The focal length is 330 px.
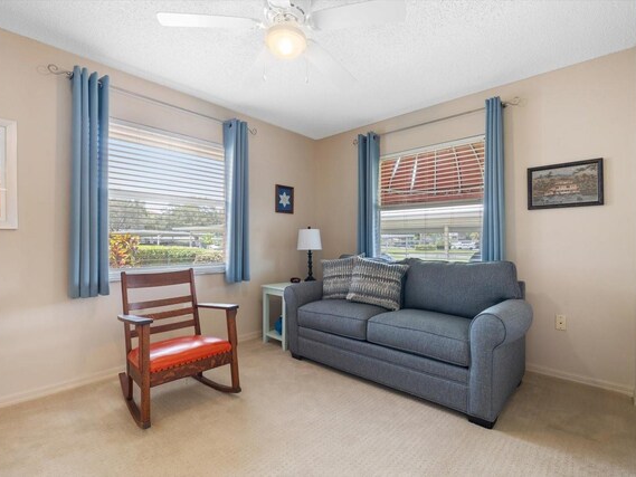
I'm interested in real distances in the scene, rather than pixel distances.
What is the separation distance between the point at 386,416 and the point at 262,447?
0.79 meters

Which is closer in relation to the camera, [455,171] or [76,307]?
[76,307]

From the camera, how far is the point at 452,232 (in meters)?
3.21

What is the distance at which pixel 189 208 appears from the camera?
319 cm

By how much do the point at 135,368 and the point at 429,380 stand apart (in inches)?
73.0

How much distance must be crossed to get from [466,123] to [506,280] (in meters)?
1.56

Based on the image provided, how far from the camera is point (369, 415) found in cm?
208

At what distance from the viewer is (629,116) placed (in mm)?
2291

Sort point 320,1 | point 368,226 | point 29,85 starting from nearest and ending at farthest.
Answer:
point 320,1, point 29,85, point 368,226

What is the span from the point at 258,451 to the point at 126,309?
4.19 feet

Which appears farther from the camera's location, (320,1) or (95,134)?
(95,134)

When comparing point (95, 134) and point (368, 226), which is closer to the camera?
point (95, 134)

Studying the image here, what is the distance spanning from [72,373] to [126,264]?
2.88 ft

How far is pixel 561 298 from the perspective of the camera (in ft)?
8.42

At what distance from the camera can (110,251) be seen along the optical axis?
8.83 feet

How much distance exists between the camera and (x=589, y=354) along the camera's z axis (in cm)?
244

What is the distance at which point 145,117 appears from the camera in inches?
113

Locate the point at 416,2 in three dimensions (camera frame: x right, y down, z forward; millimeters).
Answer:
(578, -1381, 1919)

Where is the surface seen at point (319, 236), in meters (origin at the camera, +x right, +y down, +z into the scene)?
(0.02, -0.03, 3.82)

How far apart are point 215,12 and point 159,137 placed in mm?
1321

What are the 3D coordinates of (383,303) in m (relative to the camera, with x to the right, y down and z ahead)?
(0.55, 0.54, 2.75)

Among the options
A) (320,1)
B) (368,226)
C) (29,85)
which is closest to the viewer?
(320,1)

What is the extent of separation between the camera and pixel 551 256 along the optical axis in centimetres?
261
